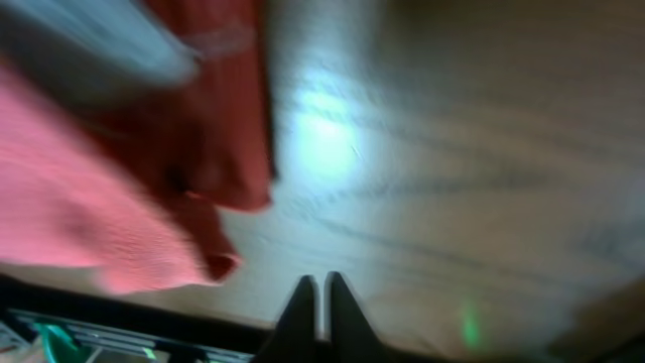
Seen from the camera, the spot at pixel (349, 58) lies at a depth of 11.2 cm.
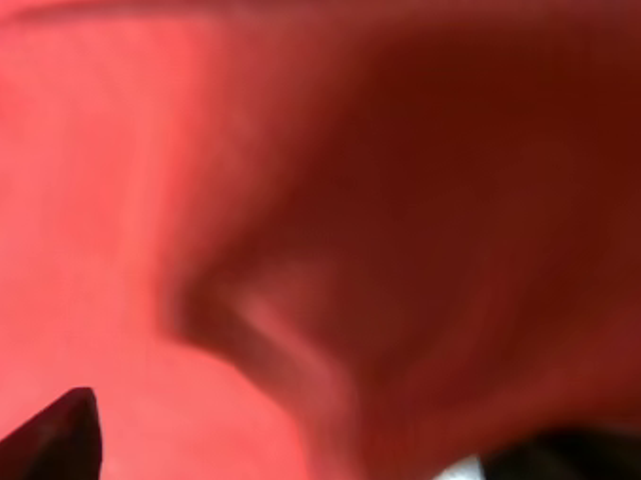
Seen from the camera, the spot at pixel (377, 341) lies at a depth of 10.4 cm.
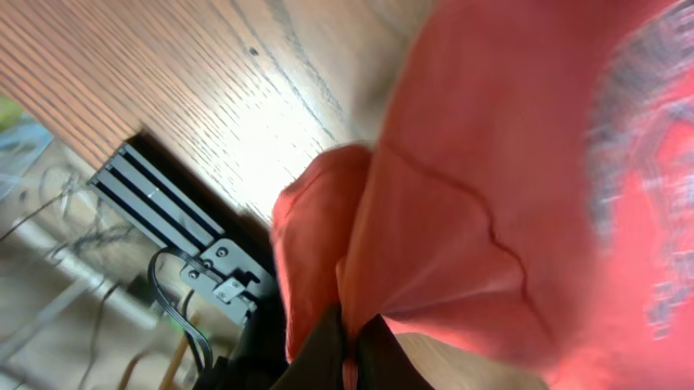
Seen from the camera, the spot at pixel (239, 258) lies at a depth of 30.0 cm.
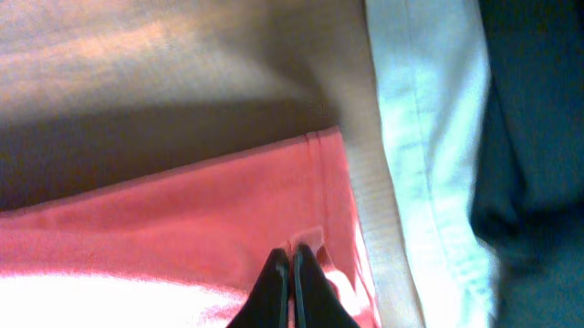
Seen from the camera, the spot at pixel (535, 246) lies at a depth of 14.0 cm.
